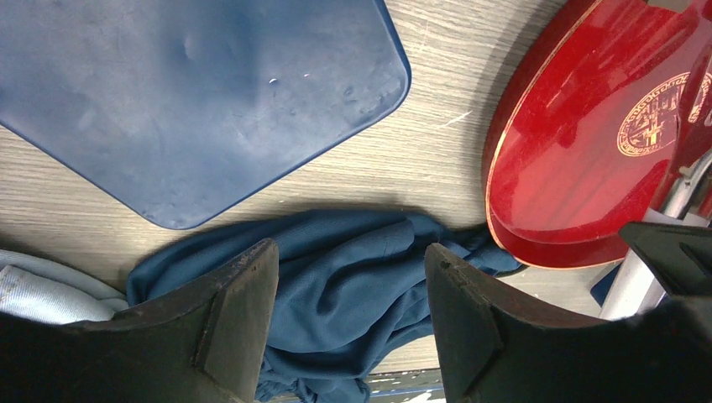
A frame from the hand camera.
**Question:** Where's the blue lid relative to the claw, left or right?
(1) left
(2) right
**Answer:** (1) left

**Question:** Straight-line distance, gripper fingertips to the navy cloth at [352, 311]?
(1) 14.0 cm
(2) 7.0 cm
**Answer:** (1) 14.0 cm

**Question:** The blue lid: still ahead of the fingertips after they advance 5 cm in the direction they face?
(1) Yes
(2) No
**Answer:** (1) Yes

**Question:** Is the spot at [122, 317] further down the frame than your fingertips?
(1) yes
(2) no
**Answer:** (1) yes

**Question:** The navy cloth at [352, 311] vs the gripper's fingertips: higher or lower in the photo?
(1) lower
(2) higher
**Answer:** (1) lower

